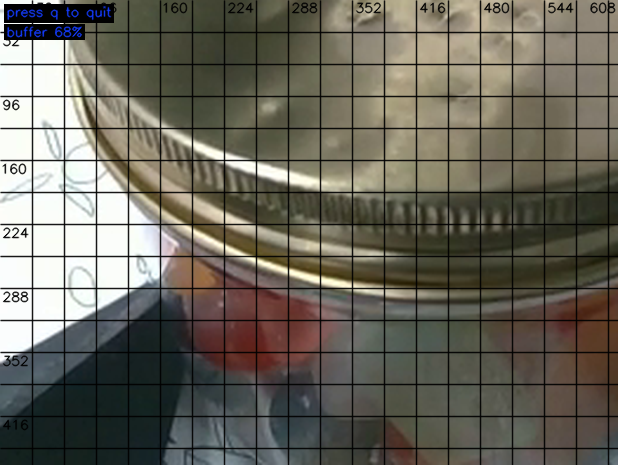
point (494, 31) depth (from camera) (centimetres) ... 8
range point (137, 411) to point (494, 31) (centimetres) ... 7
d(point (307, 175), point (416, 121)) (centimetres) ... 1
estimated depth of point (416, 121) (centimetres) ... 8
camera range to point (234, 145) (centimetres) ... 8
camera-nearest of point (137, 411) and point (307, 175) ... point (307, 175)
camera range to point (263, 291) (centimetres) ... 9
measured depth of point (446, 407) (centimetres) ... 10
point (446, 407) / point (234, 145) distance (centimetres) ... 4
